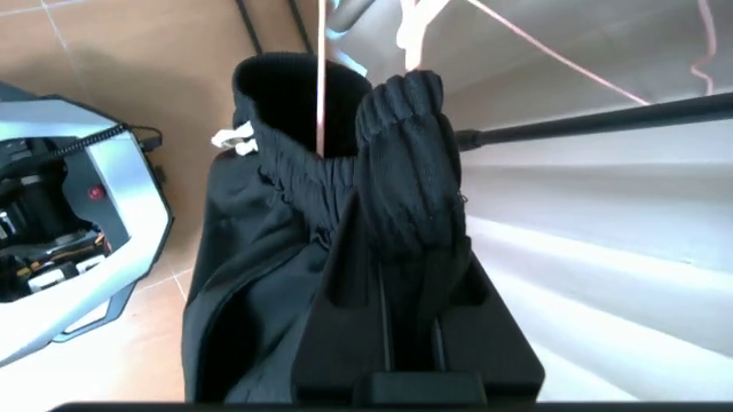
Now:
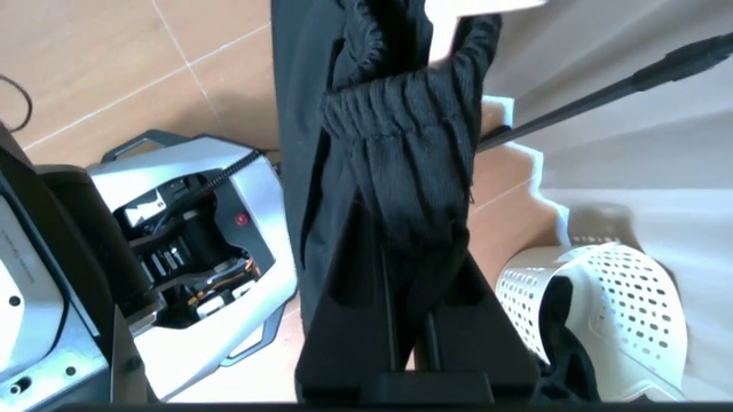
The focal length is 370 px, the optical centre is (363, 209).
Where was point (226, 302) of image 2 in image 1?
[67, 276]
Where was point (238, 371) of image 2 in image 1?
[74, 347]
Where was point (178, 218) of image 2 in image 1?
[13, 181]
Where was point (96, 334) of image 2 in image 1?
out of view
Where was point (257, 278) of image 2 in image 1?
[107, 253]
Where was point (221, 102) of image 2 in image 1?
[85, 58]
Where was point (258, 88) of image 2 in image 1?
[132, 54]
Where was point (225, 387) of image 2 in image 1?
[56, 363]
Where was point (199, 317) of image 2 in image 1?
[31, 290]
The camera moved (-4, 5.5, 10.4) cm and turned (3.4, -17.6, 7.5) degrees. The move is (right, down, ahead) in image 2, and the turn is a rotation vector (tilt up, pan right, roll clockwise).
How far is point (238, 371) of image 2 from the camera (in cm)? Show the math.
Same point in image 1: (74, 347)
Lens distortion: small
With the camera's turn undone = (74, 347) rotated by (-3.4, 17.6, -7.5) degrees = (239, 374)
Disparity in y = 374 − 371 = 3 px, too small to triangulate
Estimated depth ≈ 114.1 cm
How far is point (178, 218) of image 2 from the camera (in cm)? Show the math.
Same point in image 1: (13, 181)
Lens distortion: small
With the camera's turn undone = (13, 181) rotated by (-3.4, 17.6, -7.5) degrees = (185, 237)
Disparity in y = 237 − 218 = 19 px
Pixels from centre = 237 − 209 = 28 px
Depth = (focal length × move down − pixels from centre × move ahead) / disparity = (370 × 5.5 − 28 × 10.4) / 19 = (2035 − 291.2) / 19 = 1743.8 / 19 = 91.8 cm
